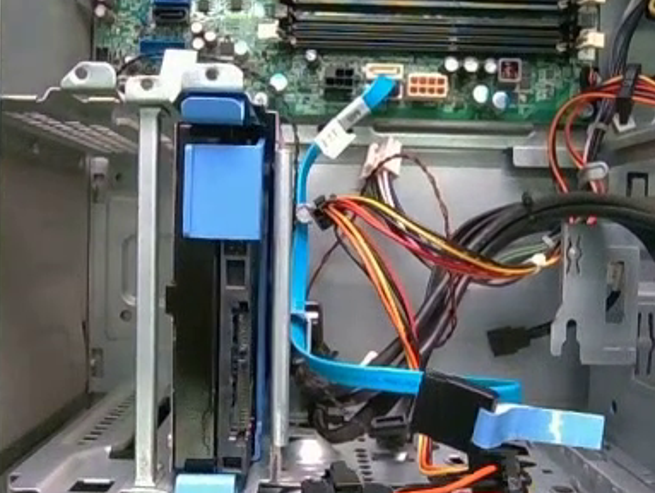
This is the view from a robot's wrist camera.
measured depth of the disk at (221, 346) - 8 inches
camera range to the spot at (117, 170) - 13 inches
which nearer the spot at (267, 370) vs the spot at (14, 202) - the spot at (267, 370)
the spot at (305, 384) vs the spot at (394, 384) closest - the spot at (394, 384)
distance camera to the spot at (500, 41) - 13 inches
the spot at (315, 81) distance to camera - 13 inches
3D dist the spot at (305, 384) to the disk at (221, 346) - 4 inches
